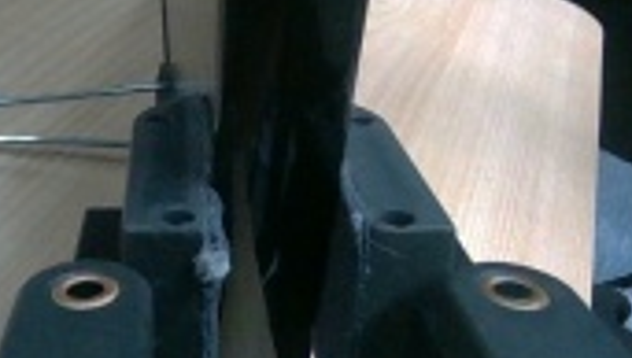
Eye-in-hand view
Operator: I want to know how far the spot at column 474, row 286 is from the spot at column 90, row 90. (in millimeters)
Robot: 233mm
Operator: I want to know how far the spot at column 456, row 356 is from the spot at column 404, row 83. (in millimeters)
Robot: 317mm
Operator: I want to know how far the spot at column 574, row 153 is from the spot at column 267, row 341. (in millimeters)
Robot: 326mm
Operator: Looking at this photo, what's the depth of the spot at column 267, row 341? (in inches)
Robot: 3.5in
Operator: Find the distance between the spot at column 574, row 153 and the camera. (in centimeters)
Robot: 39.1cm
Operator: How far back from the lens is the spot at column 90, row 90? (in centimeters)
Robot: 28.4cm
